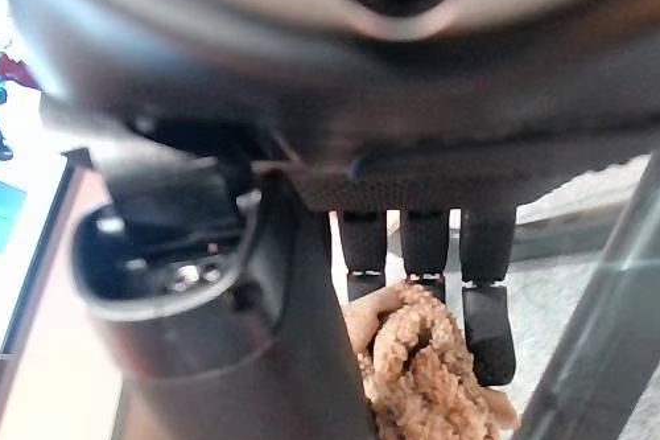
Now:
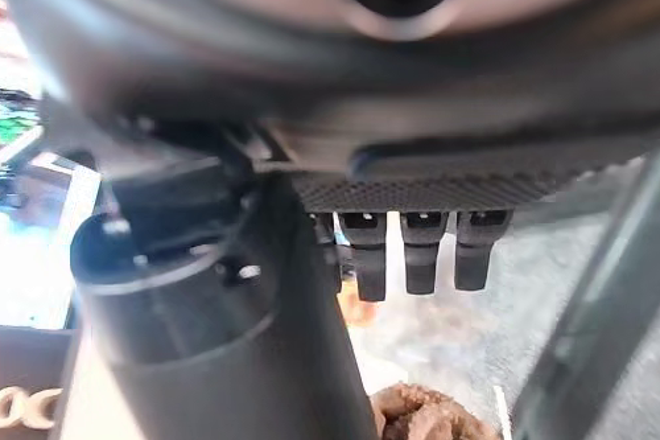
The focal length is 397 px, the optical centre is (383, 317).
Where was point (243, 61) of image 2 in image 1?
on the gripper
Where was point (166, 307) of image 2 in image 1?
moved
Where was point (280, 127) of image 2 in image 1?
on the gripper
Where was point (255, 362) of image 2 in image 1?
on the gripper
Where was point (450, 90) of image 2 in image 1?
on the gripper
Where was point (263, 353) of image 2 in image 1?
on the gripper
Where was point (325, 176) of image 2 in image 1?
on the gripper
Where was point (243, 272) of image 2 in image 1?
moved
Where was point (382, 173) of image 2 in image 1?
on the gripper
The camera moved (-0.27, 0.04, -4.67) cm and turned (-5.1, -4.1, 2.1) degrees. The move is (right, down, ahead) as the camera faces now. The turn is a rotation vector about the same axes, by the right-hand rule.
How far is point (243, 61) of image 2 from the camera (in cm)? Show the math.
Match in image 1: it moves with the camera, so can't triangulate
Estimated depth ~ 4.7 cm
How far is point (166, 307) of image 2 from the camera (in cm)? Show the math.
Match in image 1: it moved, so can't triangulate
Estimated depth ~ 5.4 cm
